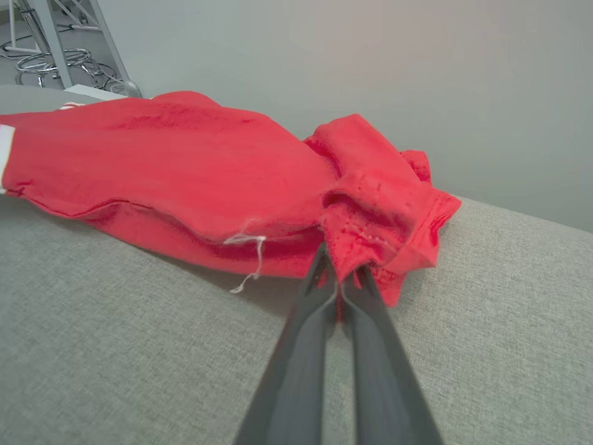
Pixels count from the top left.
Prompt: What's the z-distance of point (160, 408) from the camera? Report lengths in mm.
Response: It's about 144mm away.

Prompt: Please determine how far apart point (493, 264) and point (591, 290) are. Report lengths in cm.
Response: Around 6.5cm.

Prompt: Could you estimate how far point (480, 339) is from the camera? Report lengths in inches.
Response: Approximately 6.2in.

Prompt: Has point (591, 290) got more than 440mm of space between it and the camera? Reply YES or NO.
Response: NO

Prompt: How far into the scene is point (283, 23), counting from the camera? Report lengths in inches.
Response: That's 16.9in.

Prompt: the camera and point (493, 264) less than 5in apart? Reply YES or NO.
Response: NO

